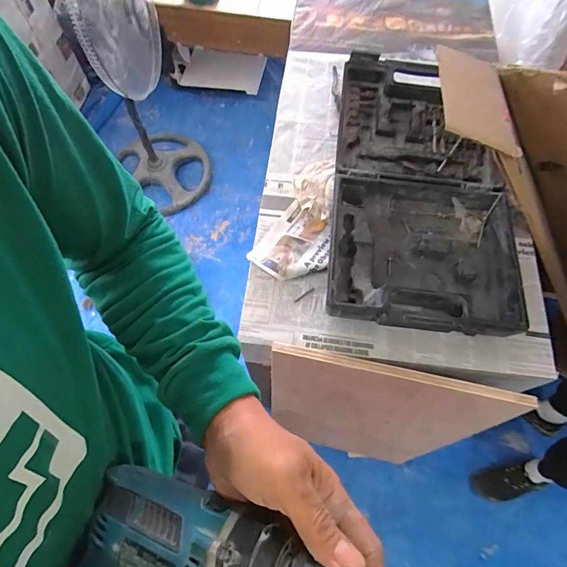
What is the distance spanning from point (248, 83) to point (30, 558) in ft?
6.580

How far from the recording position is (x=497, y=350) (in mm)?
701

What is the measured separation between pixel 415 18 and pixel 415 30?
65mm

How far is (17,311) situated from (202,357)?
137 mm

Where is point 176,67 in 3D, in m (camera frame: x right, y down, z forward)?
(-0.524, -1.058, 1.911)

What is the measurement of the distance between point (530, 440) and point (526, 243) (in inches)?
36.03

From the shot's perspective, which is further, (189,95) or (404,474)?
(189,95)

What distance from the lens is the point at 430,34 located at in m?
1.085

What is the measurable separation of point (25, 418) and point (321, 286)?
58.0 centimetres

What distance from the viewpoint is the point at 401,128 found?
0.898 m

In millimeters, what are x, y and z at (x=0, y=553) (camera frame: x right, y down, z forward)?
(-168, 160, 232)

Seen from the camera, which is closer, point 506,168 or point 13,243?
point 13,243

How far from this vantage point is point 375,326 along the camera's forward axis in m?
0.712

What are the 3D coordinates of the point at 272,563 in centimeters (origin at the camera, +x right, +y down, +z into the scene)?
(-0.7, 17.9, 25.0)

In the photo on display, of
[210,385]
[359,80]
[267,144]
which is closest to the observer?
[210,385]

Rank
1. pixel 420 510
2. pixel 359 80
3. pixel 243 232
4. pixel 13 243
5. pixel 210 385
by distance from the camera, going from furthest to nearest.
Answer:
pixel 243 232, pixel 420 510, pixel 359 80, pixel 210 385, pixel 13 243

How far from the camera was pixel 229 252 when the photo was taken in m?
1.742

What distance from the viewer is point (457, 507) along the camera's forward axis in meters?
1.297

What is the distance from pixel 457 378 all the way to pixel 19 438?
0.636 m

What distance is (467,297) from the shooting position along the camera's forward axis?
0.670 m

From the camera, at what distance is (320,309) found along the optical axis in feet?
2.394

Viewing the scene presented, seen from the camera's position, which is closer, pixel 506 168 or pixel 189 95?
pixel 506 168

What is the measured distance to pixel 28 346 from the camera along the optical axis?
0.228 metres
